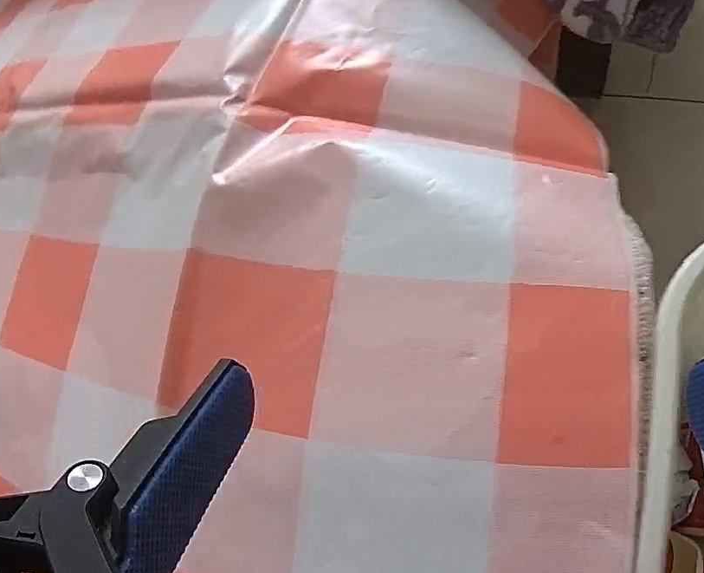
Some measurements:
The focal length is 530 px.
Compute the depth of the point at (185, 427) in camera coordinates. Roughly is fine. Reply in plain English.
From the lens, the point at (185, 427) is about 10 cm away.

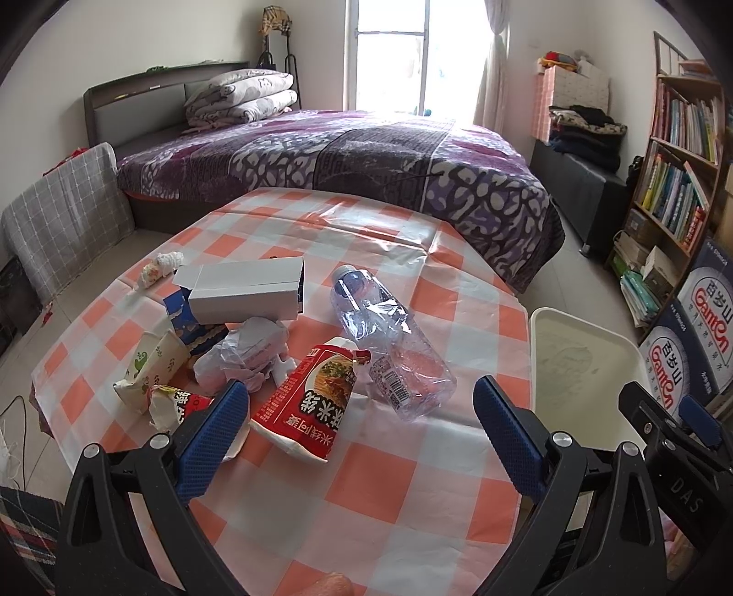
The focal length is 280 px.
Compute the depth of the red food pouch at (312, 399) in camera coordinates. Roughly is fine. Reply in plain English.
From the lens, the red food pouch at (312, 399) is about 18 cm away.

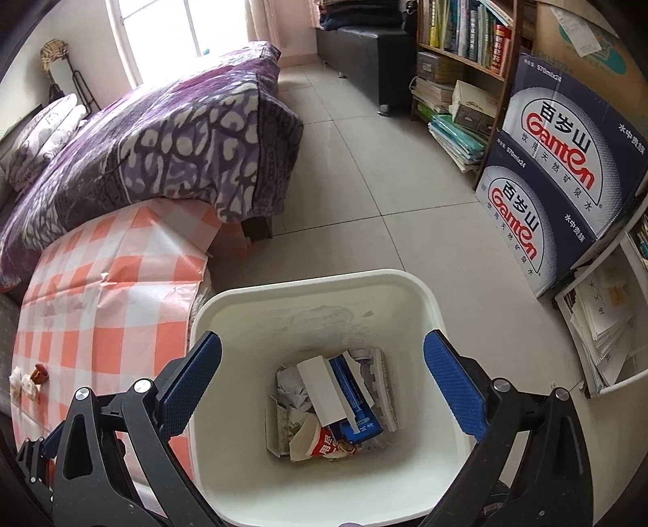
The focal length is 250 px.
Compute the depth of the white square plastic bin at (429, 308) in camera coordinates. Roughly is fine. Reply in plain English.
From the lens, the white square plastic bin at (429, 308) is about 20 cm away.

